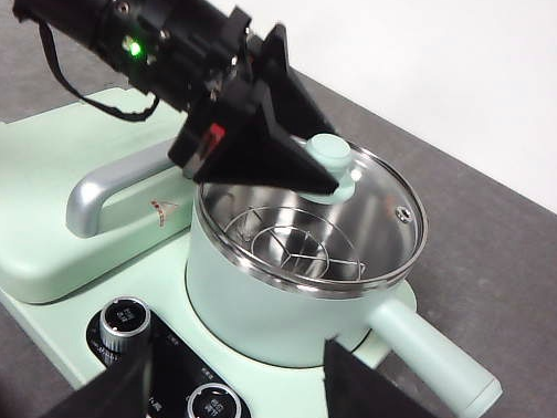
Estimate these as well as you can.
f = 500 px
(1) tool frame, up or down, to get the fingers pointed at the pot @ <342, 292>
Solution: down
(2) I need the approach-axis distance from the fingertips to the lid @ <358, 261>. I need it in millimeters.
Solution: 242 mm
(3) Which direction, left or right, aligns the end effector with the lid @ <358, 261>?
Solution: right
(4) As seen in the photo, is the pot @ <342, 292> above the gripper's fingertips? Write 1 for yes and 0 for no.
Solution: 1
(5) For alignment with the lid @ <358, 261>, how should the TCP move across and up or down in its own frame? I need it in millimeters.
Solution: 92 mm right, then 81 mm down
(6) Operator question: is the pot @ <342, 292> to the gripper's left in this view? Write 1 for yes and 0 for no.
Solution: 0
